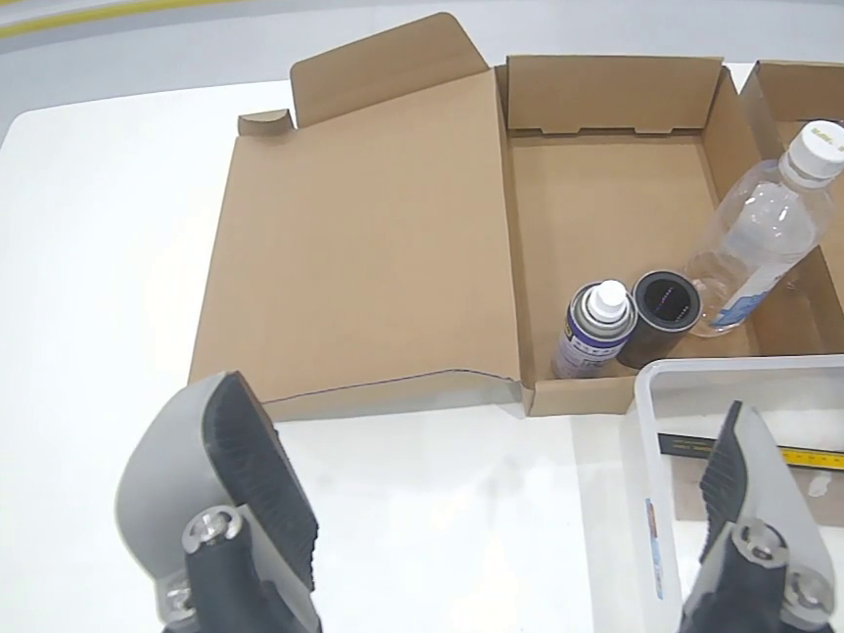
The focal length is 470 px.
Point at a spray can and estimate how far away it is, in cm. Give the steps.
Position in the image: (602, 309)
Endpoints: (565, 323), (625, 340)
Apparent span = √((625 - 565)² + (340 - 323)²) = 62 px
True span ≈ 4.0 cm
Depth = focal length × true span / apparent span = 470 × 4.0 / 62 = 30.3 cm
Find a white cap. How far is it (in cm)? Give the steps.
Position in the image: (824, 148)
Endpoints: (795, 175), (843, 127)
Apparent span = √((843 - 795)² + (175 - 127)²) = 68 px
True span ≈ 3.5 cm
Depth = focal length × true span / apparent span = 470 × 3.5 / 68 = 24.2 cm
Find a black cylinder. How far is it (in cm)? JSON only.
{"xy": [668, 302], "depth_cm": 34.5}
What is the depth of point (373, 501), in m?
0.35
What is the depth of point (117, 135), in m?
0.48
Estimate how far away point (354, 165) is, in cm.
42.3
